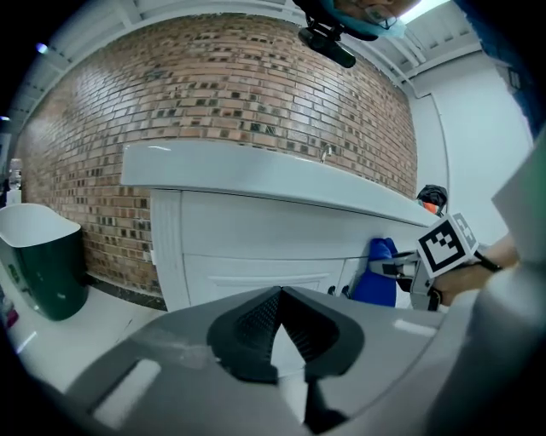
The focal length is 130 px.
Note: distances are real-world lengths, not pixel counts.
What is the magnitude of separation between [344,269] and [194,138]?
784 mm

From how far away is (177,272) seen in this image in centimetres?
15.7

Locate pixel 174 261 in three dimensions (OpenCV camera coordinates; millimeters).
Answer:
(-151, 60, 154)

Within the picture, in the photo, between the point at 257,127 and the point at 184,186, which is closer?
the point at 184,186

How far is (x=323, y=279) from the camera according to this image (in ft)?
0.734

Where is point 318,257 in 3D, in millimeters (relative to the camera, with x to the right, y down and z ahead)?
(70, 62, 209)

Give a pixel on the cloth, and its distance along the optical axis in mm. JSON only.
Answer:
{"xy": [374, 289], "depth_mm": 214}

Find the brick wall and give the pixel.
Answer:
[214,93]

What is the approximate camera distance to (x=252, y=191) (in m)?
0.124

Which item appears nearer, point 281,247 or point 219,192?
point 219,192

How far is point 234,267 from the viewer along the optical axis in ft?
0.582

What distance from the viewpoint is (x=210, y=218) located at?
0.519 feet

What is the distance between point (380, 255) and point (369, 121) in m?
1.083

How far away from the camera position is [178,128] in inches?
18.36

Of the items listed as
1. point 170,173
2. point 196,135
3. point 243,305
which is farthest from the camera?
point 196,135

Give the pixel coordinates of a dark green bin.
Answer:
(42, 260)

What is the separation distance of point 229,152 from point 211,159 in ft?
0.062

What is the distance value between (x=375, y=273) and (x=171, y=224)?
371 mm

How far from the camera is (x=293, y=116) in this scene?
58.8cm

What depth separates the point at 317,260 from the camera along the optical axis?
0.211 meters
